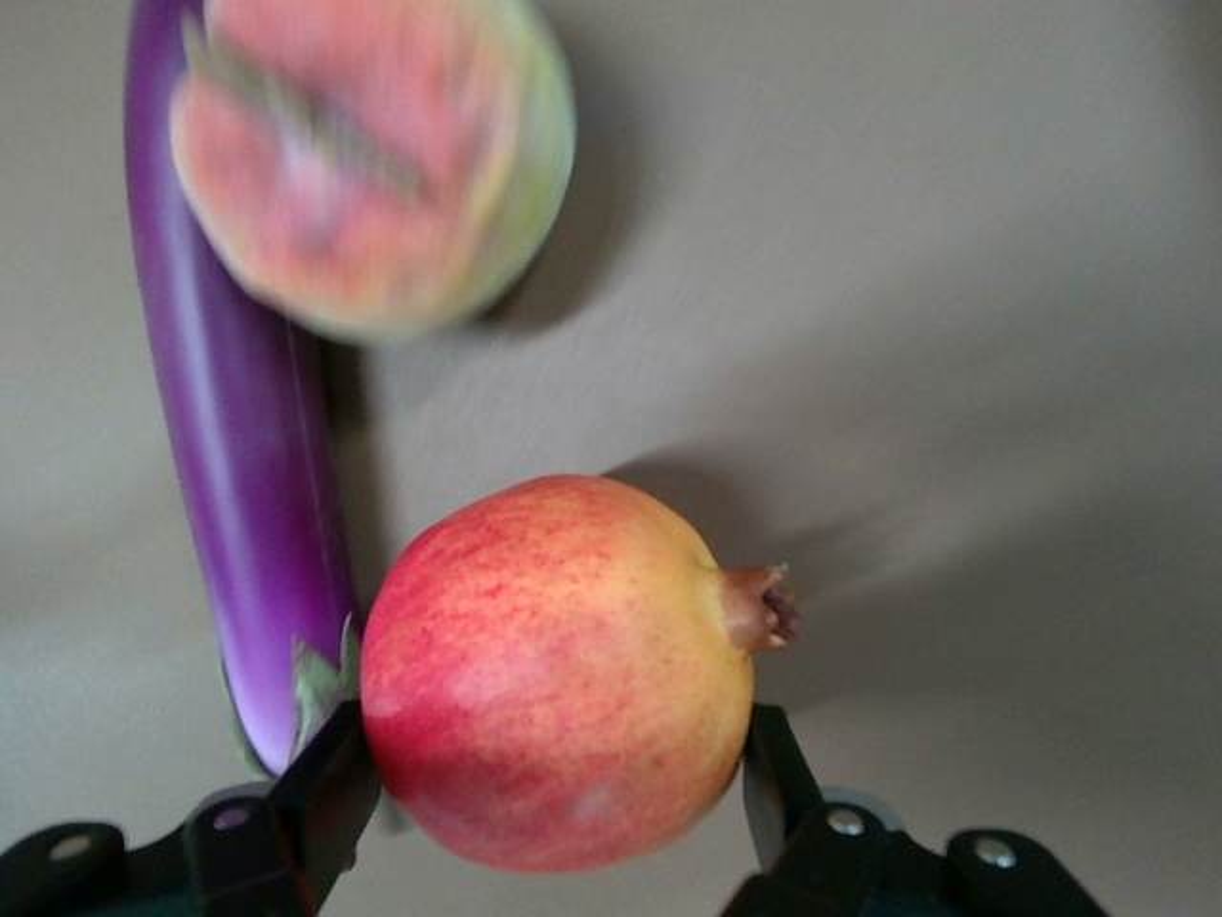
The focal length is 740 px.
the fruit at pixel 558,679 grip opening: 74 mm.
